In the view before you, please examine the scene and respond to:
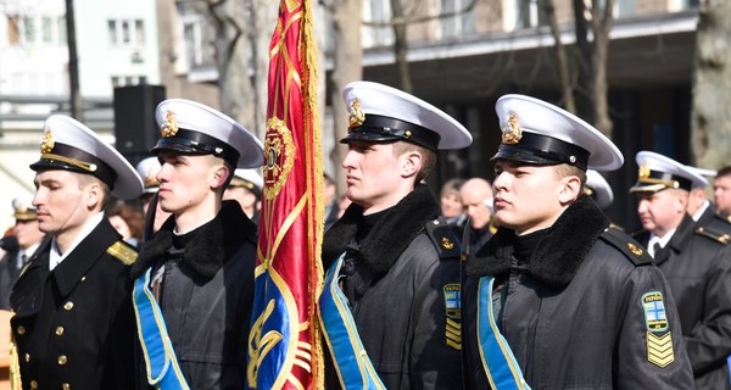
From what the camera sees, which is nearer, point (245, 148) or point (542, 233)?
point (542, 233)

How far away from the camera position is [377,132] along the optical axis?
32.5 ft

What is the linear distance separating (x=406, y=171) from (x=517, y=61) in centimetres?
3636

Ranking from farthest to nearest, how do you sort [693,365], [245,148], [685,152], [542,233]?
[685,152] > [693,365] > [245,148] > [542,233]

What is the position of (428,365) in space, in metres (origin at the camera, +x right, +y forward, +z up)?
(0.24, 9.33, -0.65)

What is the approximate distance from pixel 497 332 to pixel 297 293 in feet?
4.12

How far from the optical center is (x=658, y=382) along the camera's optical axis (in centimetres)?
842

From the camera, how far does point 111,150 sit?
38.3 ft

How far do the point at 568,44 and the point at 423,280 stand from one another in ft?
108

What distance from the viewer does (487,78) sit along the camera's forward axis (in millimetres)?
50347

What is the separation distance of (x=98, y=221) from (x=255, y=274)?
1.83 metres

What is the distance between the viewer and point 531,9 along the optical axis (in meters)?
50.0

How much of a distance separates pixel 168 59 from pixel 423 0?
15.3 m

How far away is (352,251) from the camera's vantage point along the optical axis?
9.95 meters

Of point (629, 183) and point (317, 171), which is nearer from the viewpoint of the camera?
point (317, 171)

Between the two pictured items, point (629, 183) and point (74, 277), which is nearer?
point (74, 277)

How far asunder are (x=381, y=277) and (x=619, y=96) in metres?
43.8

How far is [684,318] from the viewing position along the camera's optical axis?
14.2 m

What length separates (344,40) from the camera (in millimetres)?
30302

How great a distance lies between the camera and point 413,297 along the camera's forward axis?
957 centimetres

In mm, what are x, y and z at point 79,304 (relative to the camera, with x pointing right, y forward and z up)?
(-1337, 11436, -510)

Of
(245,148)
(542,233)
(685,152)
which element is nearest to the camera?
(542,233)

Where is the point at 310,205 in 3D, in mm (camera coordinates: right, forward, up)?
(-223, 9823, -42)
